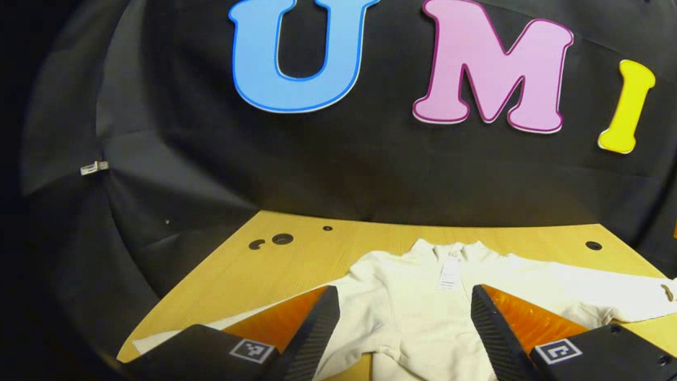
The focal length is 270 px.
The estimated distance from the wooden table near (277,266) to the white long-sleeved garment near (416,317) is 319 millimeters.
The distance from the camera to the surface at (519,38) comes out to 336 millimeters.
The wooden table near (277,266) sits 549 millimeters from the camera.
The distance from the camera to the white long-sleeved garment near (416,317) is 360 millimeters.
